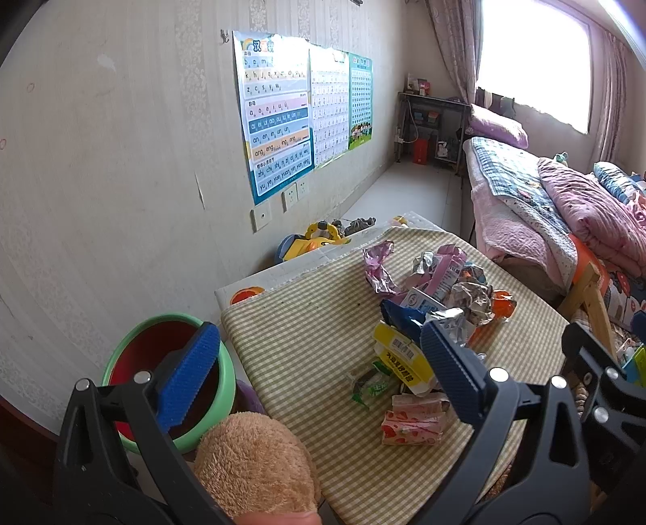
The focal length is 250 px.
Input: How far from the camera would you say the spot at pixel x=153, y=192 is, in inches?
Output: About 18.6 inches from the camera.
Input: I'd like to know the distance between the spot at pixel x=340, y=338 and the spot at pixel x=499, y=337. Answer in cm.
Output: Approximately 27.9 centimetres.
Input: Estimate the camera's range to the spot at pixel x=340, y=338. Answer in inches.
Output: 14.2 inches or so.
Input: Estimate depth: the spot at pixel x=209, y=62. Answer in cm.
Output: Maybe 44.9 centimetres.
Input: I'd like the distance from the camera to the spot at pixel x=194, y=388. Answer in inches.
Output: Around 3.3 inches.
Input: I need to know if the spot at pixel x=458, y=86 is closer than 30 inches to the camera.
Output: No
